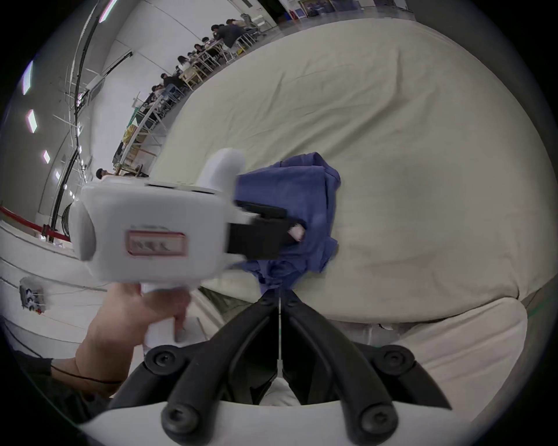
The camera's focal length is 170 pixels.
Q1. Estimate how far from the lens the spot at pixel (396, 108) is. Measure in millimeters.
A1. 221 millimeters

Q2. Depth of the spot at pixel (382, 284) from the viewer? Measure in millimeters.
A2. 188 millimeters

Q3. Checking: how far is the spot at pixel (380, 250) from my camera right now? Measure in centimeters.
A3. 20.0 centimeters

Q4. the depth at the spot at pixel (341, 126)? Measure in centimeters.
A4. 27.1 centimeters

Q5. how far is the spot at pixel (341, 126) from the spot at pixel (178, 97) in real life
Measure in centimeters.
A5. 702.5 centimeters

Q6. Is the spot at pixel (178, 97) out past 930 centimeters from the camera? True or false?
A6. false

